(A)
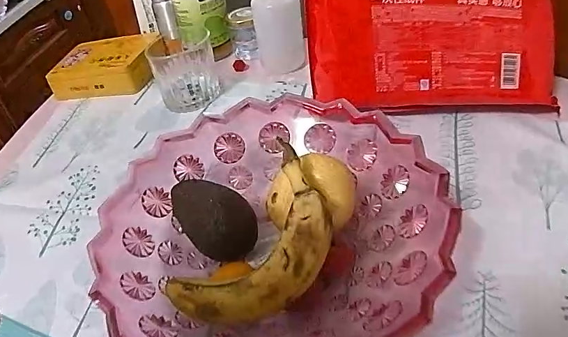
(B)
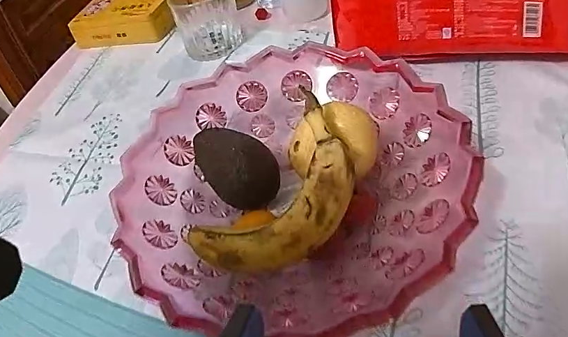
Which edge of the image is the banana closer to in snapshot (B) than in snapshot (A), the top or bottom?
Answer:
Top.
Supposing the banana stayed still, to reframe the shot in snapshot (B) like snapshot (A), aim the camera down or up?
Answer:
Up.
